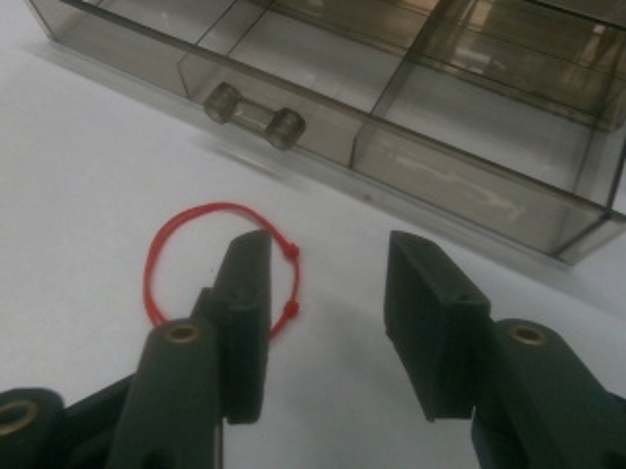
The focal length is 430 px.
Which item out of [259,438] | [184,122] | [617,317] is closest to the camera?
[259,438]

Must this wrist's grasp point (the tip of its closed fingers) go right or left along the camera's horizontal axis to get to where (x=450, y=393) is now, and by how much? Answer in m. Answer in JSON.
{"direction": "right", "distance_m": 0.021}

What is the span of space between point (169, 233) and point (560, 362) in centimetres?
11.7

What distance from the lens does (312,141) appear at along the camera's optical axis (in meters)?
0.152

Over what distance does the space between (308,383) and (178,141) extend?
0.331ft

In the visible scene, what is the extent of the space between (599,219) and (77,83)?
194 mm

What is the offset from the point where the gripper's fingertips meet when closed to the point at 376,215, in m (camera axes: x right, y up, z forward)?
(0.019, 0.015, 0.037)

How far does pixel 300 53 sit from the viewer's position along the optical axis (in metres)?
0.184

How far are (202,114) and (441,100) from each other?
97 millimetres

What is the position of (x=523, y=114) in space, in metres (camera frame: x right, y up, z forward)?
(0.084, 0.048, 0.174)

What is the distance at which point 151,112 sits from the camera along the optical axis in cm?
16.7

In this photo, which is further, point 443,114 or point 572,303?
point 443,114

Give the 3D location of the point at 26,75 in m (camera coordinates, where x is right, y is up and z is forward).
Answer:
(-0.122, 0.068, 0.173)

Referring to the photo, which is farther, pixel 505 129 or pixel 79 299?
pixel 505 129

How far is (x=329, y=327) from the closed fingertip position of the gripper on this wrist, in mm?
27

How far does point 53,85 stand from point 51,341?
111 millimetres

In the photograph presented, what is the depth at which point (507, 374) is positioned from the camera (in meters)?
0.063

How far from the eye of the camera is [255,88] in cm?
14.1

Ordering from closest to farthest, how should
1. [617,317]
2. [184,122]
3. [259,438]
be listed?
[259,438] < [617,317] < [184,122]

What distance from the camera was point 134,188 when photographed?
0.150 meters

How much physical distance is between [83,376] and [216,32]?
0.150 m

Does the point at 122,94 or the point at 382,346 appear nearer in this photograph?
the point at 382,346

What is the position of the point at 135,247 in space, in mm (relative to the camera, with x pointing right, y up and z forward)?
(-60, -4, 139)

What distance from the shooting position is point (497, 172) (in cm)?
12.1

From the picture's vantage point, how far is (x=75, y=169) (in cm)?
15.3

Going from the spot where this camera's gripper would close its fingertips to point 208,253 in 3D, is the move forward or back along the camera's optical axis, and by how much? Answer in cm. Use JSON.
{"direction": "forward", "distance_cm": 2.7}

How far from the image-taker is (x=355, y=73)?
180 mm
